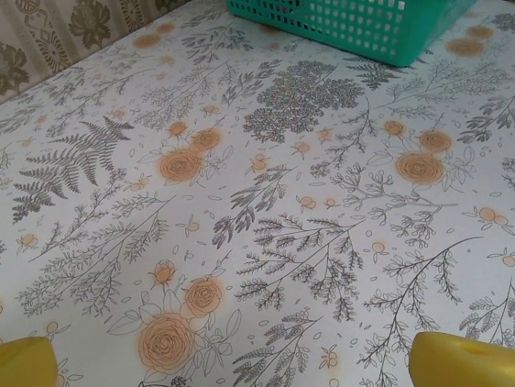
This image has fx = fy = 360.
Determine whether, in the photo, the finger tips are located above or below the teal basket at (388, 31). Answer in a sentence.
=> In the photo, the finger tips are below the teal basket at (388, 31).
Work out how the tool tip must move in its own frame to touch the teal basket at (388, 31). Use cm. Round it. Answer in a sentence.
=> Along the gripper's own axes, the teal basket is offset from the fingertips by 18 cm right, 9 cm up and 37 cm forward.
